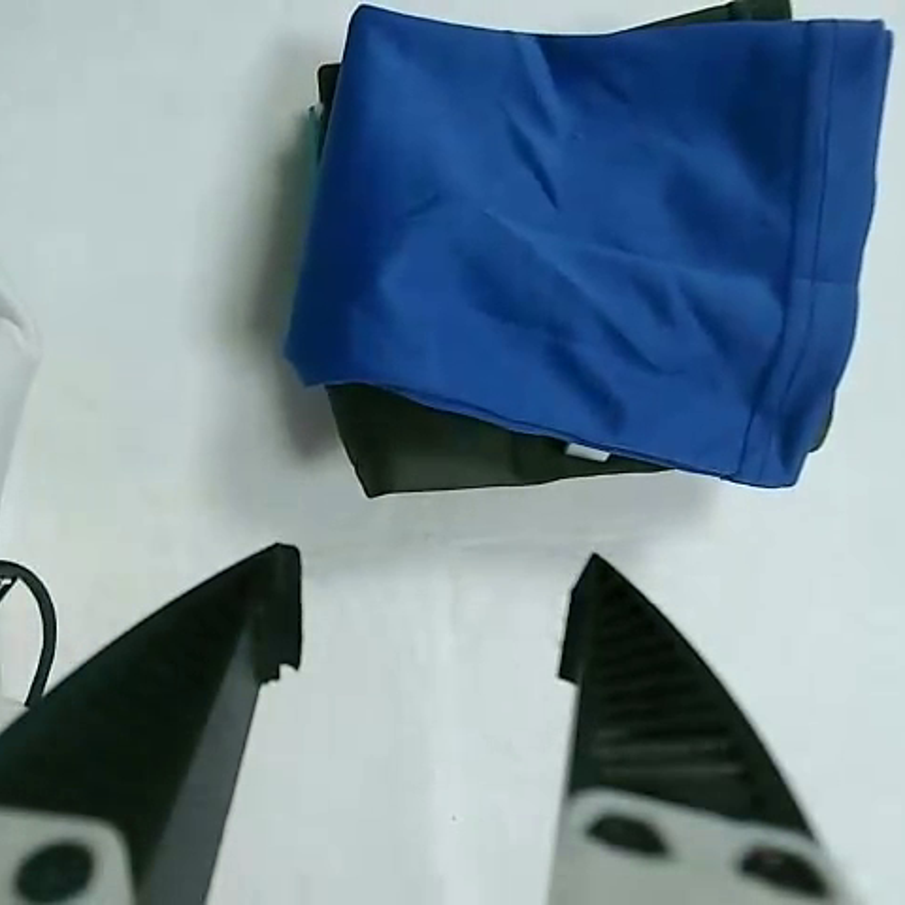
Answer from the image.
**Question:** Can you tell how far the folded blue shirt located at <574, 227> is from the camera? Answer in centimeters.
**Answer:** 25.8 centimeters from the camera.

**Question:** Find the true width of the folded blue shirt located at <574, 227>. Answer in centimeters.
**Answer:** I'd say 16.4 centimeters.

